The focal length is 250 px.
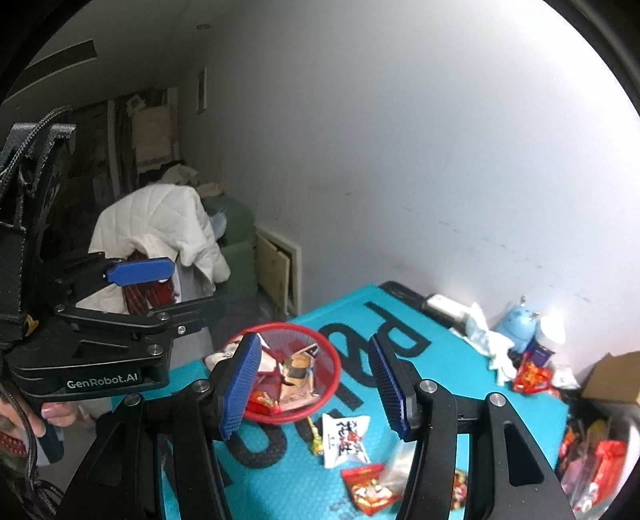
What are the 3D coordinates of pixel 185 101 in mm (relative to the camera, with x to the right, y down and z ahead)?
(-1399, -1855, 1899)

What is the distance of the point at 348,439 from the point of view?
0.844ft

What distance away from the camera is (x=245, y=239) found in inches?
47.04

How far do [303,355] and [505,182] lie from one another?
0.50 meters

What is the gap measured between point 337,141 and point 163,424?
76.0cm

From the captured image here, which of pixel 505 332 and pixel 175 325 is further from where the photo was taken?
pixel 505 332

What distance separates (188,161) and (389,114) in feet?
7.90

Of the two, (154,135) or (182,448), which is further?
(154,135)

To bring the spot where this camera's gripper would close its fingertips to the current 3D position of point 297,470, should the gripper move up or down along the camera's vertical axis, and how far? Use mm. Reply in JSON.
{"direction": "down", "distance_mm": 213}

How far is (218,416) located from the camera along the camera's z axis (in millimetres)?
66

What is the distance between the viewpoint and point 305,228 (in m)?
0.93

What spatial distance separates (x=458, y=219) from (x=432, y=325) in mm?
238

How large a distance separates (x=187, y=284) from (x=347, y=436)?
0.65m

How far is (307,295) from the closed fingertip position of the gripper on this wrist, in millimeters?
932

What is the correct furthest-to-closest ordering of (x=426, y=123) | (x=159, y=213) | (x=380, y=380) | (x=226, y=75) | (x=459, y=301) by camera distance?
(x=226, y=75) → (x=159, y=213) → (x=459, y=301) → (x=426, y=123) → (x=380, y=380)

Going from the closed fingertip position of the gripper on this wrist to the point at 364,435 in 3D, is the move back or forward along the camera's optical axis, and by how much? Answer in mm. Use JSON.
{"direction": "forward", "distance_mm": 155}

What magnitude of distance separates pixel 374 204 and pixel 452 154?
26.2 cm

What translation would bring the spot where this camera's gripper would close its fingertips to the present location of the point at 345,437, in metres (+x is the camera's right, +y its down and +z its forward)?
(0.037, 0.171, 0.132)

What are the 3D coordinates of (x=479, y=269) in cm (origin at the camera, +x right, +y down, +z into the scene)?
(36.2, -1.0, 45.7)

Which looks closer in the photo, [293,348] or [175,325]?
[175,325]

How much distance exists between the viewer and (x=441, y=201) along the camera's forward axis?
19.12 inches

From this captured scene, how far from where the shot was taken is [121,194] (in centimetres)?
241.6

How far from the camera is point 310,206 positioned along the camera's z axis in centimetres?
86.2

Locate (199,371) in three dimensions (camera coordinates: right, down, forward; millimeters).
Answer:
(-193, 163, 357)

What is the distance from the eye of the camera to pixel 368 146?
58.7cm

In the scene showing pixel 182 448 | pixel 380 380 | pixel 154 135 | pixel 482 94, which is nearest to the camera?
pixel 182 448

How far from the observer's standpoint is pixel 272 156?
3.134ft
